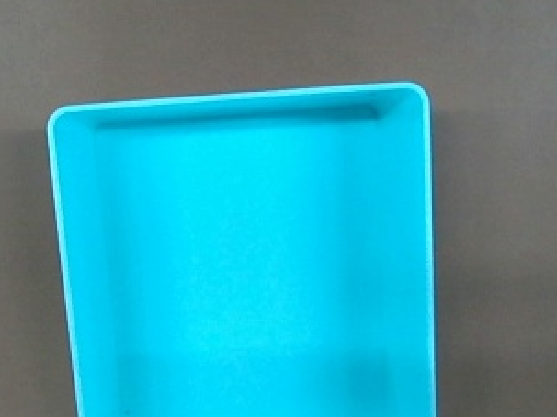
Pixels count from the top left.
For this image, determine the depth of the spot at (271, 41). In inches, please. The depth of the spot at (271, 41) is 21in.
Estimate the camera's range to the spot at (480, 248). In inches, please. The spot at (480, 248) is at a depth of 23in.
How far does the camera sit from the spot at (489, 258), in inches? The estimated depth of the spot at (489, 258) from the camera is 23in.
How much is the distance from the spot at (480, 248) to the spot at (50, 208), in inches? Going straight from the spot at (480, 248) to the spot at (50, 208) covers 13in.
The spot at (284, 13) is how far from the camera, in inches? The spot at (284, 13) has a depth from the camera of 21in.
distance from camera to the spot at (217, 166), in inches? The camera sees the spot at (217, 166) at a depth of 22in.
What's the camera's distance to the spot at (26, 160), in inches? The spot at (26, 160) lies at roughly 21in from the camera.
